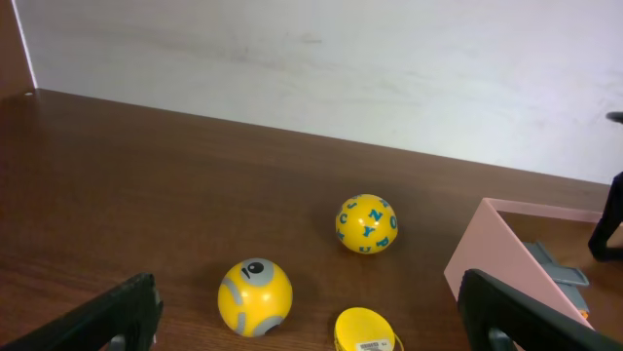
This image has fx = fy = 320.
(1) Would you need to slide right to line up with the yellow ball located at (256, 287)? Yes or no?
Solution: No.
(2) How far in the gripper's pointing direction does the yellow ball located at (256, 287) lie beyond the fingertips?
Solution: About 9.8 centimetres.
